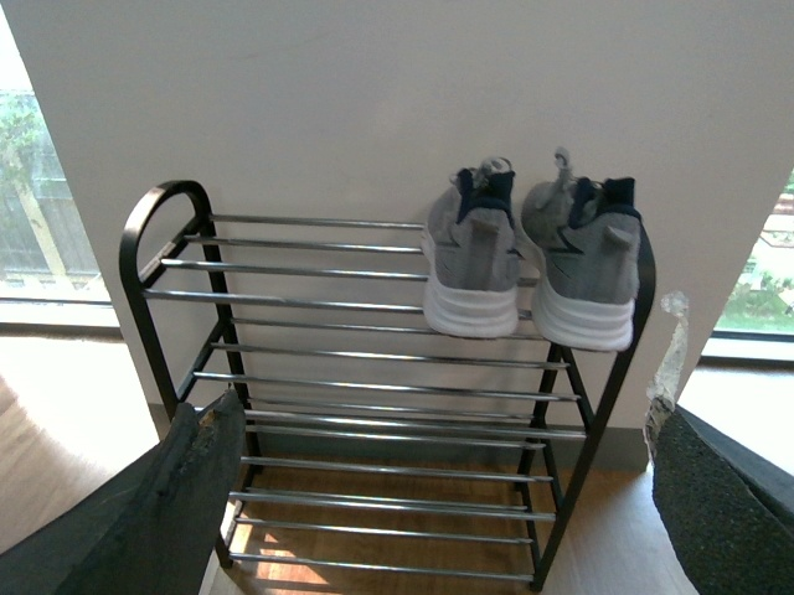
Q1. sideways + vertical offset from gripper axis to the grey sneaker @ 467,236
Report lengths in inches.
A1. The alignment correction needed for the grey sneaker @ 467,236 in the gripper's frame is 1.7 inches to the right and 2.8 inches down.

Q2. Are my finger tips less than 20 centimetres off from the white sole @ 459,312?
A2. no

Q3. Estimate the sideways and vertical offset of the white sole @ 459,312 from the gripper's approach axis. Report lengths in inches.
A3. To line the gripper up with the white sole @ 459,312 in its own frame, it should move 1.6 inches to the right and 5.0 inches down.

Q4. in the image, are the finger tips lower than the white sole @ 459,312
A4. Yes.

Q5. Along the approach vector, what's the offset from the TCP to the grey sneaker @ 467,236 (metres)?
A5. Around 0.268 metres to go.

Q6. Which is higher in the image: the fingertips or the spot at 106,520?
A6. In the image, the fingertips appear higher than the spot at 106,520.

